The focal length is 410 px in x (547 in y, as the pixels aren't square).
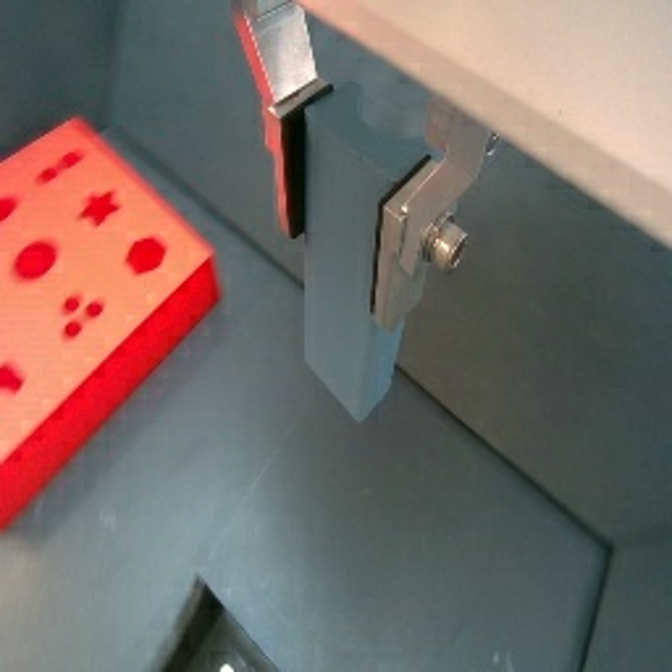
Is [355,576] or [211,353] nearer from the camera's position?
[355,576]

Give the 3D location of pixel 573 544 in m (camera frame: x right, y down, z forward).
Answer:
(0.196, 0.125, 0.323)

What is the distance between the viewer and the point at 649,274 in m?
0.289

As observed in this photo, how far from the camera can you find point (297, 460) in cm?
34.4

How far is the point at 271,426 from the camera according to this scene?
35.6 centimetres

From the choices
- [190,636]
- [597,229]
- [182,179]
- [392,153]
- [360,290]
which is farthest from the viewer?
[182,179]

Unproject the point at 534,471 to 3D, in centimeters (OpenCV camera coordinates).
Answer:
(17.0, 8.4, 33.5)

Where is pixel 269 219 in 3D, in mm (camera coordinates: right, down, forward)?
(-61, -91, 426)

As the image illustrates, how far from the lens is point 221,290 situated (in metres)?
0.416

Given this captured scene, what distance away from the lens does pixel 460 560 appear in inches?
12.40

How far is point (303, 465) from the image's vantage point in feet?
1.121

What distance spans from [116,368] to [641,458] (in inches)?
16.18

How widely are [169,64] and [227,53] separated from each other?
0.272 feet

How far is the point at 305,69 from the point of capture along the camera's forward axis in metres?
0.125

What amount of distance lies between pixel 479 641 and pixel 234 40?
0.467 meters

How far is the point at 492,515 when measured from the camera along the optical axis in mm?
331

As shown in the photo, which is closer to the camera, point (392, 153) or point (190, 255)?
point (392, 153)

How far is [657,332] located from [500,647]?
0.667 feet

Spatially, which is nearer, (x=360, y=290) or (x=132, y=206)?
(x=360, y=290)

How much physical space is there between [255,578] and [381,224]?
0.254m

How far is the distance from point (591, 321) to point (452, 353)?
0.105 metres

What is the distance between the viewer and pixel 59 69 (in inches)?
18.09

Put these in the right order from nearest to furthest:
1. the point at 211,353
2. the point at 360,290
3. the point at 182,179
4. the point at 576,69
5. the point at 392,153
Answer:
the point at 576,69
the point at 392,153
the point at 360,290
the point at 211,353
the point at 182,179
